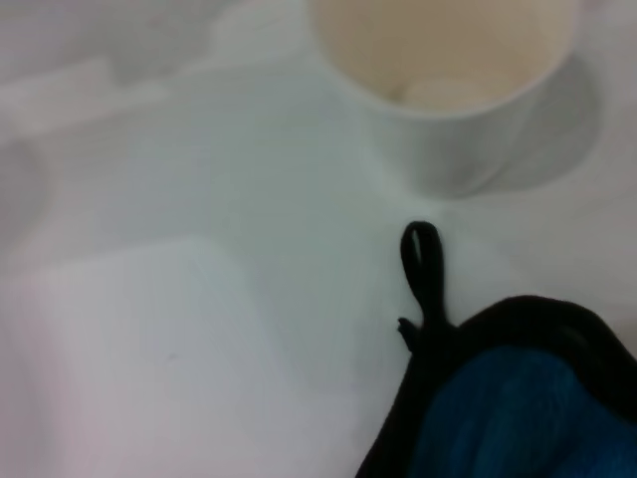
pixel x=294, y=216 depth:
24.4 cm
cup pixel:
x=448, y=75
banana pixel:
no banana visible
